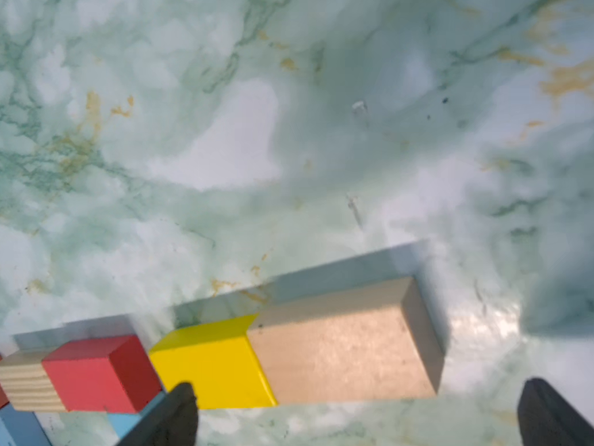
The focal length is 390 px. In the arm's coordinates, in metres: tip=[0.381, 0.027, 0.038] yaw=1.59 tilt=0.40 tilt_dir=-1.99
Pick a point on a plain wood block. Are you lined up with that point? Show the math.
Plain wood block: pixel (340, 346)
Spot straight below the gripper: (371, 356)
Offset right in the image ≈ -0.010 m
Offset up in the image ≈ 0.000 m
Image right, in the arm's axes = (cos(yaw), sin(yaw)) = (cos(1.59), sin(1.59)) = (-0.019, 1.000)
Image up, in the arm's axes = (-sin(yaw), cos(yaw)) = (-1.000, -0.019)
Move = offset right · image right + offset up · image up = -0.010 · (-0.019, 1.000) + 0.000 · (-1.000, -0.019) = (0.000, -0.010) m
Target = tip + move = (0.381, 0.027) + (0.000, -0.010) = (0.381, 0.017) m
Length of the move = √(0.000² + (-0.010)²) = 0.010 m
Lined up (within 0.02 m)? 0.010 < 0.02, so yes
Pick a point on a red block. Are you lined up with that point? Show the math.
Red block: pixel (102, 374)
Spot straight below the gripper: (371, 356)
Offset right in the image ≈ -0.125 m
Offset up in the image ≈ -0.050 m
Image right, in the arm's axes = (cos(yaw), sin(yaw)) = (cos(1.59), sin(1.59)) = (-0.019, 1.000)
Image up, in the arm's axes = (-sin(yaw), cos(yaw)) = (-1.000, -0.019)
Move = offset right · image right + offset up · image up = -0.125 · (-0.019, 1.000) + (-0.050) · (-1.000, -0.019) = (0.052, -0.124) m
Target = tip + move = (0.381, 0.027) + (0.052, -0.124) = (0.433, -0.097) m
Length of the move = √(0.052² + (-0.124)²) = 0.134 m
Lined up (within 0.02 m)? 0.134 ≥ 0.02, so no
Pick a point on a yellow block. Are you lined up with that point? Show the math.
Yellow block: pixel (206, 355)
Spot straight below the gripper: (371, 356)
Offset right in the image ≈ -0.062 m
Offset up in the image ≈ -0.020 m
Image right, in the arm's axes = (cos(yaw), sin(yaw)) = (cos(1.59), sin(1.59)) = (-0.019, 1.000)
Image up, in the arm's axes = (-sin(yaw), cos(yaw)) = (-1.000, -0.019)
Move = offset right · image right + offset up · image up = -0.062 · (-0.019, 1.000) + (-0.020) · (-1.000, -0.019) = (0.021, -0.062) m
Target = tip + move = (0.381, 0.027) + (0.021, -0.062) = (0.402, -0.035) m
Length of the move = √(0.021² + (-0.062)²) = 0.065 m
Lined up (within 0.02 m)? 0.065 ≥ 0.02, so no
